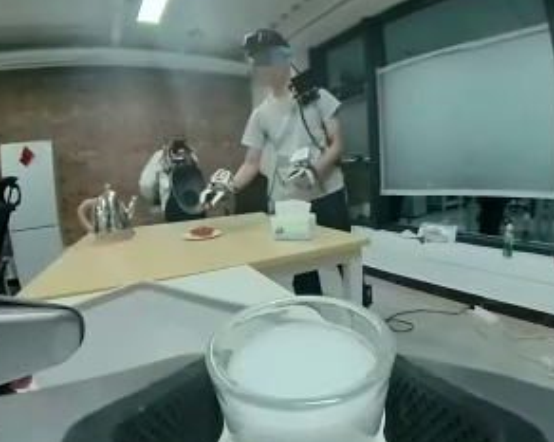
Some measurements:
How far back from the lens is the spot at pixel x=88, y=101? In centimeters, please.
299.6 centimeters

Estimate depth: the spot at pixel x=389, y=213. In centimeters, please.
272.2 centimeters

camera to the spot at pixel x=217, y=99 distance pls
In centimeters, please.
376.8 centimeters

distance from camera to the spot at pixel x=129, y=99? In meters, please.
3.233 meters

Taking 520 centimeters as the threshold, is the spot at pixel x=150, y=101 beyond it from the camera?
no

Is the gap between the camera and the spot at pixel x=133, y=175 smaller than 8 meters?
yes

